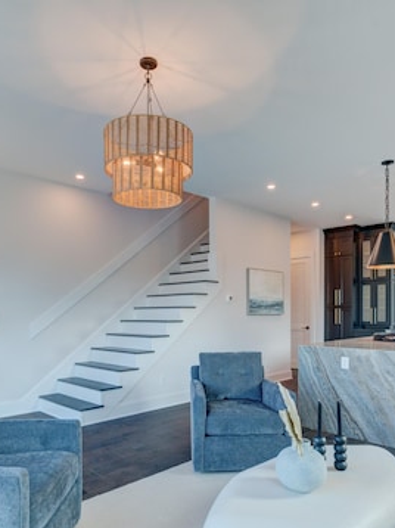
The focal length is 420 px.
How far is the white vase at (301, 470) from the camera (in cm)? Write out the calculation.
Edges: (274, 467), (327, 467)
Physical size ≈ 23.6 cm
Apparent size = 327 − 274 = 53 px
Distance = focal length × physical size / apparent size = 420 × 23.6 / 53 = 187.0 cm
